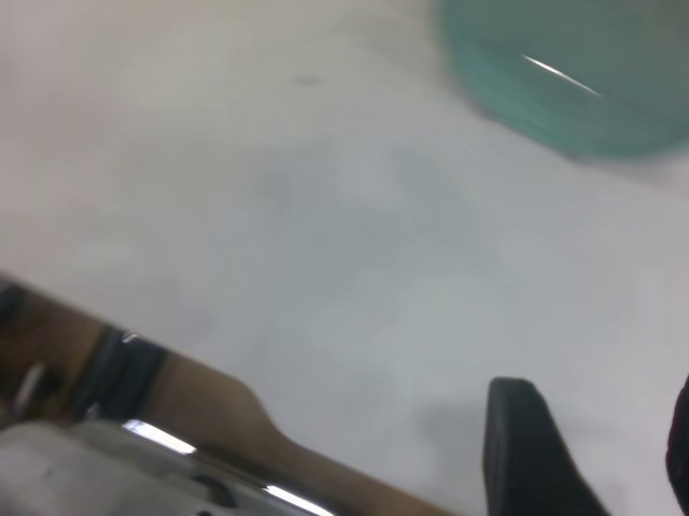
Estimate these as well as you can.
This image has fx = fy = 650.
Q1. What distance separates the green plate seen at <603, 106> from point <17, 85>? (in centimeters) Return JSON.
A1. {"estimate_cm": 48.2}

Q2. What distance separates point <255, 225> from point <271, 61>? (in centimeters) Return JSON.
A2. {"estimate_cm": 14.2}

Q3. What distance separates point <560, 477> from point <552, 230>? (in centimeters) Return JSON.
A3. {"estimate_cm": 43.6}

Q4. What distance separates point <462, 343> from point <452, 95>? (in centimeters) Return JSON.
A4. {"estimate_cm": 20.1}

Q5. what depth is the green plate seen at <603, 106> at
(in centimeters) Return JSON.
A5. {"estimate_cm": 50.0}

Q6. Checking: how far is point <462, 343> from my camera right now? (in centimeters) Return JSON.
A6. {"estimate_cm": 49.1}

